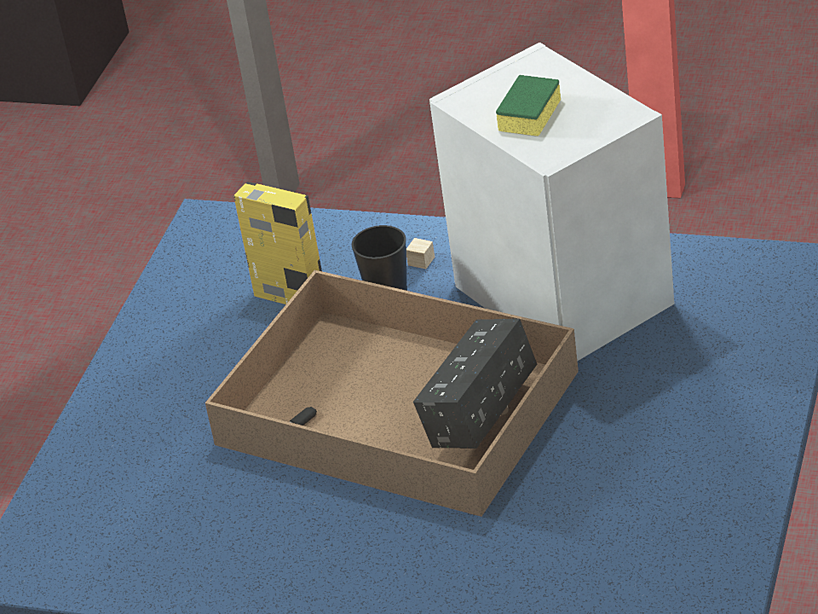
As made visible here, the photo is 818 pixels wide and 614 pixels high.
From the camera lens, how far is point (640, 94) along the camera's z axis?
15.832ft

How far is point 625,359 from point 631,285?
0.332ft

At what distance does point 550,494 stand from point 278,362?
1.548 ft

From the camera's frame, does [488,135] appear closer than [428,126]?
Yes

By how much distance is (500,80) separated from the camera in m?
3.20

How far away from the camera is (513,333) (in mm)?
3110

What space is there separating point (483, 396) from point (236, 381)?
0.35 m

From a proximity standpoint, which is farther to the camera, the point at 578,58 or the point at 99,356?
the point at 578,58

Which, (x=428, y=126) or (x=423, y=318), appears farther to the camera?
(x=428, y=126)

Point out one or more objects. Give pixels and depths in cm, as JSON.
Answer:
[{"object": "cup", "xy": [382, 256], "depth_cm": 335.0}, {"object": "box", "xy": [475, 384], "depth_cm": 303.2}]

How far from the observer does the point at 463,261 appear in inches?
130.60

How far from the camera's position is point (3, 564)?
303.7 cm

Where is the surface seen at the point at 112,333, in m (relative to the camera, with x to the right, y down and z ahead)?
(-0.425, 0.038, 3.386)

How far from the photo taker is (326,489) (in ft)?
10.08

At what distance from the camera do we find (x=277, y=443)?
310.3cm

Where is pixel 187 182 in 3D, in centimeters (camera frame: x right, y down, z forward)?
(-49.0, -27.5, 523.5)

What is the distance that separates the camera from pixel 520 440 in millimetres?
3062

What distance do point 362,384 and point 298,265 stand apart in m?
0.21
